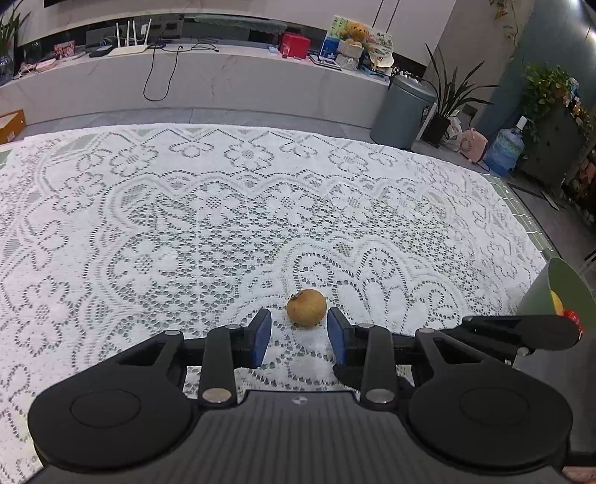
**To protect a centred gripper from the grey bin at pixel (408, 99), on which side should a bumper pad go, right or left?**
right

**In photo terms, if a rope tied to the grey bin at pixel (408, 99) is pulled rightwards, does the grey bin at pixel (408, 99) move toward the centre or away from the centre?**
away from the centre

